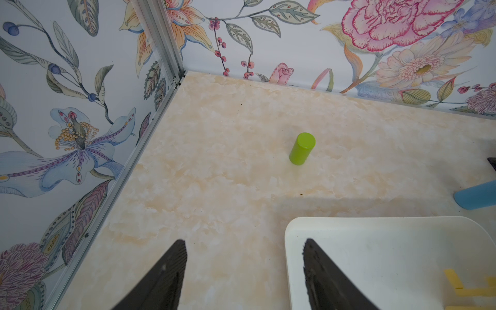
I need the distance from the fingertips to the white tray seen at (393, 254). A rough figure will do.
275 mm
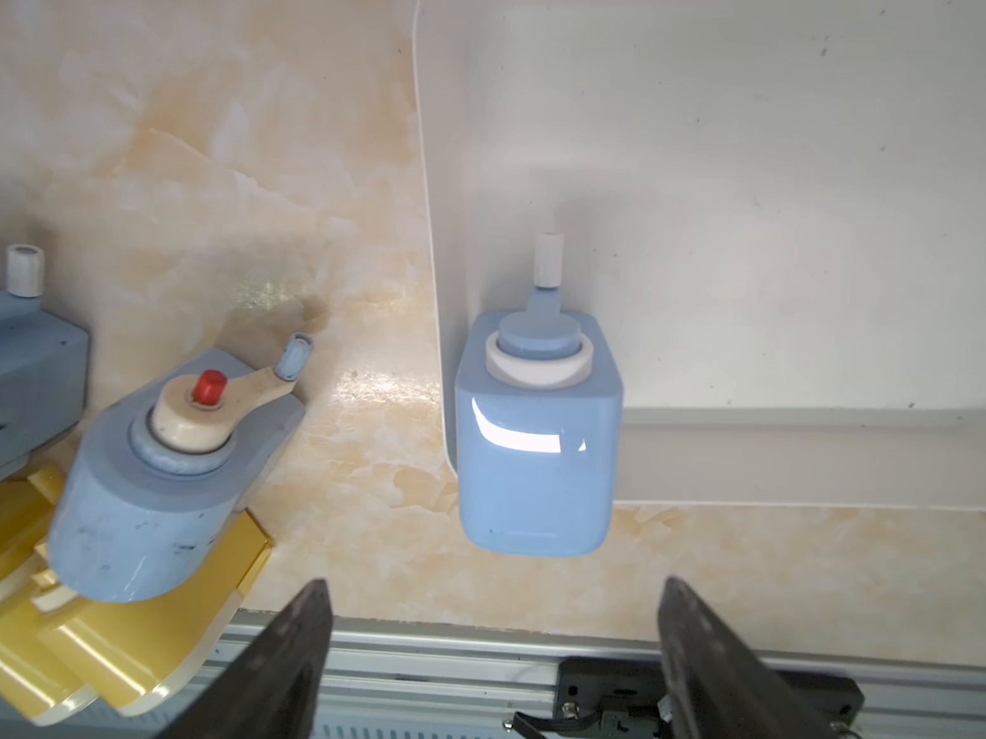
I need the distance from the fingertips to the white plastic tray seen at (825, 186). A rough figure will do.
192 mm
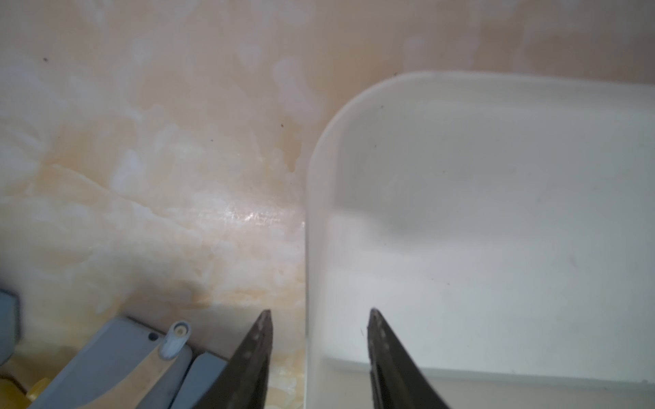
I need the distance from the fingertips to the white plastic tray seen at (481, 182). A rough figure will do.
89 mm
